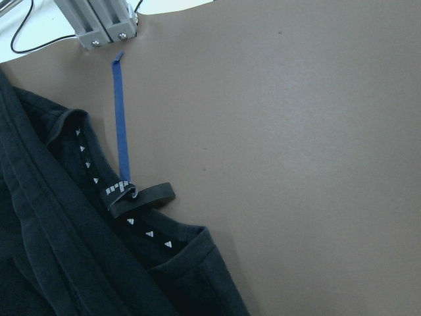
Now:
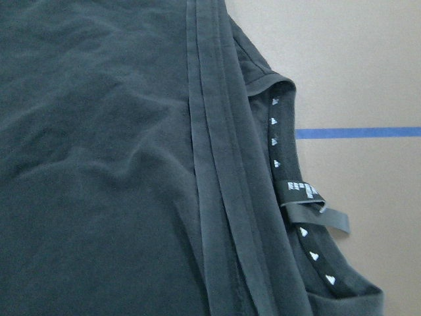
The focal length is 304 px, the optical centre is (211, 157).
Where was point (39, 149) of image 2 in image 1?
out of view
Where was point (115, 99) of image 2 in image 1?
out of view
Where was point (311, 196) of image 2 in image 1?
moved
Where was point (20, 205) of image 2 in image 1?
out of view
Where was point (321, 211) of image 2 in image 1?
moved
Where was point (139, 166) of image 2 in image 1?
out of view
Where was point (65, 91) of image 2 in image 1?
out of view
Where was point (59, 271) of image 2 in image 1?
out of view
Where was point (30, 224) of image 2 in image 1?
out of view
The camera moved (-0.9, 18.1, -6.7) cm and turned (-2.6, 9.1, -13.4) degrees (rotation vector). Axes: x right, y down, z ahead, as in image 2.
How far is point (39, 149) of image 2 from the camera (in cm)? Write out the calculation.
Match in image 1: out of view, so can't triangulate
Depth by eye ≈ 24.2 cm
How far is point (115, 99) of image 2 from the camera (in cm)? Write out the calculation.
Match in image 1: out of view, so can't triangulate
Depth by eye ≈ 26.5 cm
